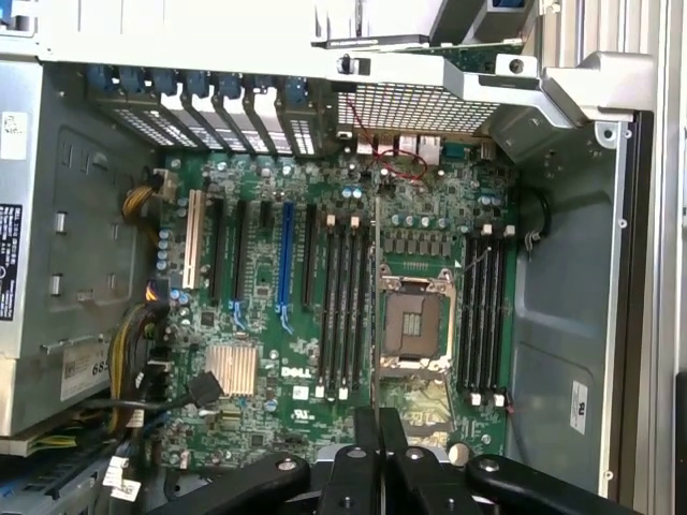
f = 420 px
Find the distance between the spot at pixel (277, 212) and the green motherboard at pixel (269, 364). about 136 millimetres
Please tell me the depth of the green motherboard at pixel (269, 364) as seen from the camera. about 380 millimetres
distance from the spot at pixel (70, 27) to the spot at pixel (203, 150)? about 184 millimetres
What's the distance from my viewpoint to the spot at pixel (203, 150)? about 382 millimetres
